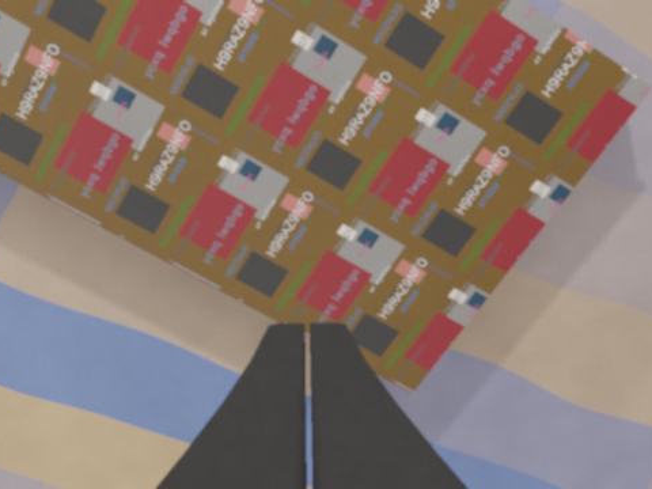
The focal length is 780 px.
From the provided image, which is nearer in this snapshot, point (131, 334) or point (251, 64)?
point (251, 64)

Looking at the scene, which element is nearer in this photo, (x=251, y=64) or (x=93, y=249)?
(x=251, y=64)

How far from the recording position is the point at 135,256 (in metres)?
0.328

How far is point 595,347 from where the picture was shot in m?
0.354

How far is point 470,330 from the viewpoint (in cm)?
34.8

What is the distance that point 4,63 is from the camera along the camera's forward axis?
0.272 metres

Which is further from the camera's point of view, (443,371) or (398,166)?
(443,371)

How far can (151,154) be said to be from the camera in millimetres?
287

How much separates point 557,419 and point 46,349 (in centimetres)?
23.7

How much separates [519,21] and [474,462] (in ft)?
0.686

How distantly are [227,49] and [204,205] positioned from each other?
0.196ft

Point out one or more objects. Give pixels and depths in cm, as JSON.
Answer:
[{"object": "book", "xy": [295, 143], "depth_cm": 28.8}]

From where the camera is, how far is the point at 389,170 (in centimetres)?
29.4

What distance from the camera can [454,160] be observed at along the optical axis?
293 millimetres

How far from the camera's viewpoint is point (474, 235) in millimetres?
306

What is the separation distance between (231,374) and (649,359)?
189mm

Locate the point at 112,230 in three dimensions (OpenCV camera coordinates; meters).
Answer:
(-0.083, -0.006, 0.298)

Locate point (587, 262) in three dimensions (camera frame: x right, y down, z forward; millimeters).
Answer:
(112, 8, 338)
